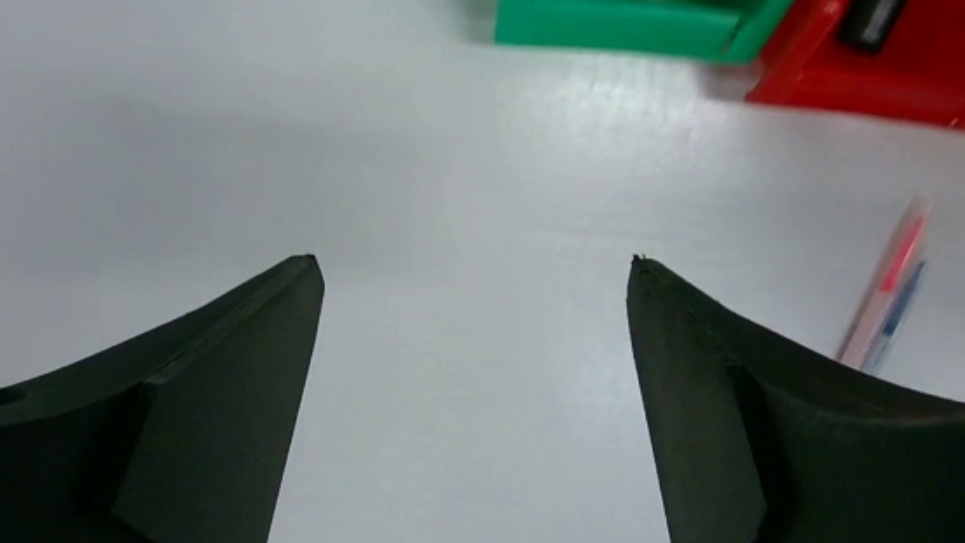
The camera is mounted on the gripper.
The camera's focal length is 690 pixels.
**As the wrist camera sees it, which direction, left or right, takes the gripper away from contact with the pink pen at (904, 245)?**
left

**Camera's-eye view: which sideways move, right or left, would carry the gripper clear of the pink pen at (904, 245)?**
left

